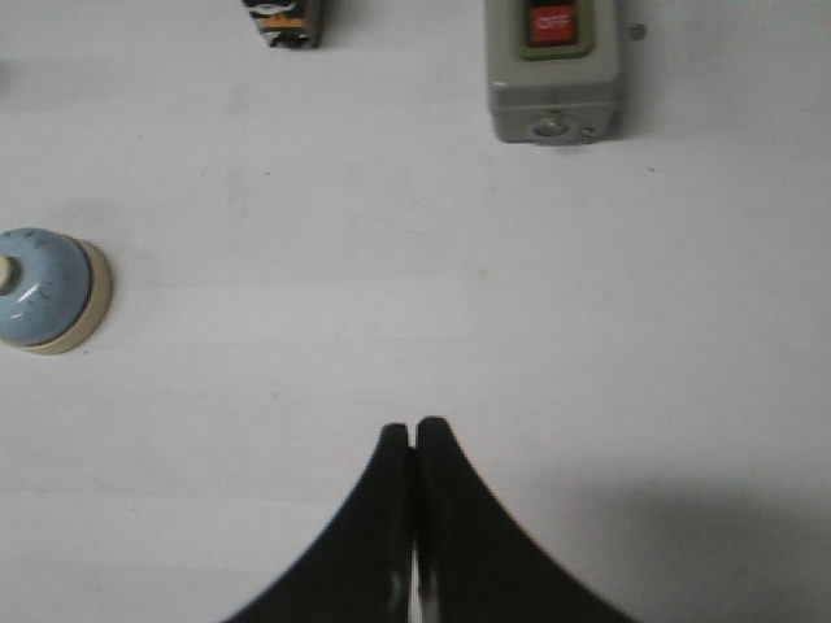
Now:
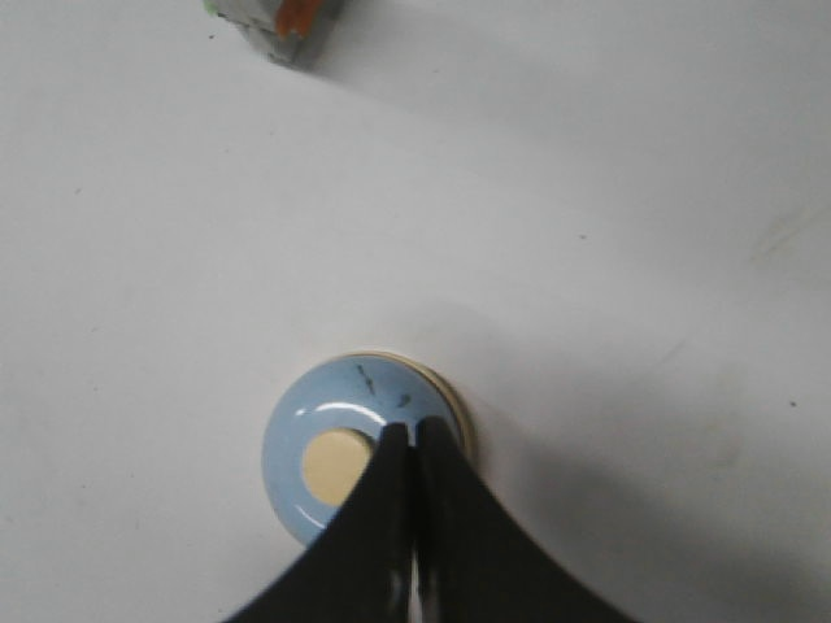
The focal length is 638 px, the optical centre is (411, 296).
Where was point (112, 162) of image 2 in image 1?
out of view
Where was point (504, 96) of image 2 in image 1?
[87, 85]
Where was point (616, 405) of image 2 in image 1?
[189, 218]
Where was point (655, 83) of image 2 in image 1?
[167, 48]
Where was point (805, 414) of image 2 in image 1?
[289, 180]
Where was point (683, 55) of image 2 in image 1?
[179, 29]
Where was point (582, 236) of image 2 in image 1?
[149, 139]
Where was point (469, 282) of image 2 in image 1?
[91, 188]
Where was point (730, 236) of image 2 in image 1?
[227, 109]
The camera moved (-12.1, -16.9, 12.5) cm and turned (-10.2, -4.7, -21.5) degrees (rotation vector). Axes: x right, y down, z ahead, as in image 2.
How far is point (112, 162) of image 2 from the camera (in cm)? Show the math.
In image 1: out of view, so can't triangulate
Depth by eye ≈ 24.3 cm
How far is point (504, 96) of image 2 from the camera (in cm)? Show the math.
In image 1: (87, 85)
Lens distortion: small
Corrected for the turn = (87, 85) rotated by (10.2, 4.7, 21.5) degrees = (248, -143)
Shift in x = 248 − 504 = -256 px
Pixels from centre = 248 − 411 = -163 px
Depth = (focal length × move right − pixels from centre × move ahead) / shift = (638 × (-12.1) − (-163) × 12.5) / (-256) = (-7719.8 − (-2037.5)) / (-256) = -5682.3 / (-256) = 22.2 cm
